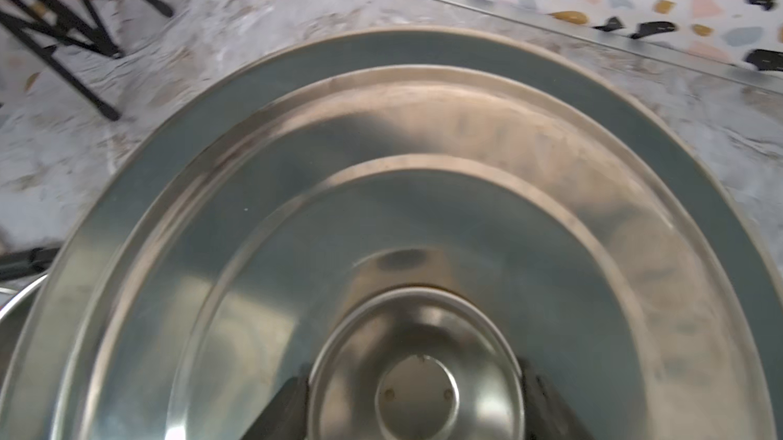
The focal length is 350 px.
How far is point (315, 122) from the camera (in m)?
0.13
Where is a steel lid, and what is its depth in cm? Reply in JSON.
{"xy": [348, 161], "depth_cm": 12.9}
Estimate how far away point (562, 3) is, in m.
0.49
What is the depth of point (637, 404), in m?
0.11
